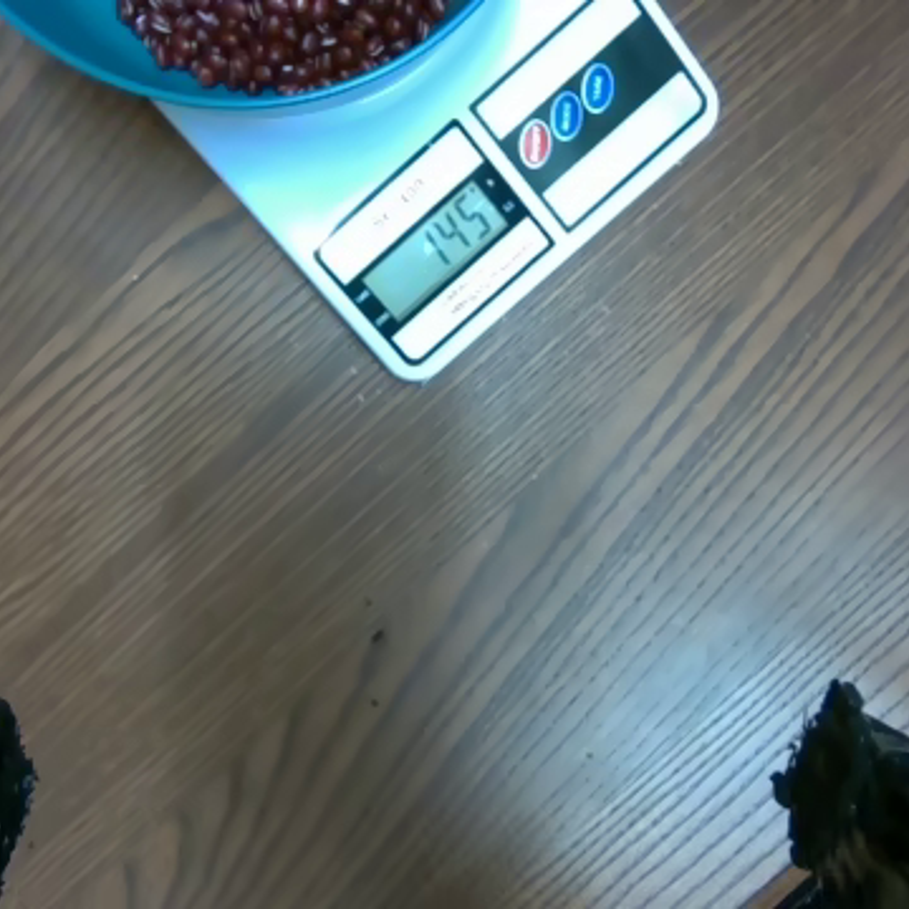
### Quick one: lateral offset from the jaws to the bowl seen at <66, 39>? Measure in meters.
Looks like 0.094 m to the left.

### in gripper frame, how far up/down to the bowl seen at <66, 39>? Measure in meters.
For the arm to point straight at the bowl seen at <66, 39>, its up/down shift in the gripper's own frame is 0.077 m up.

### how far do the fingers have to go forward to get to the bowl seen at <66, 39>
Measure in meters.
0.170 m or so.

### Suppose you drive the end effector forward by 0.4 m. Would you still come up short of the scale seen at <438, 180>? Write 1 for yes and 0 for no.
0

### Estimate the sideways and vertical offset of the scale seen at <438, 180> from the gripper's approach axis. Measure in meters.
Move 0.004 m to the right and 0.033 m up.

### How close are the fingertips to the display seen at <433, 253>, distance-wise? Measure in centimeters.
About 22.3 cm.

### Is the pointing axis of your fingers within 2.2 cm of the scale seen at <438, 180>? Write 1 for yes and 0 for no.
0

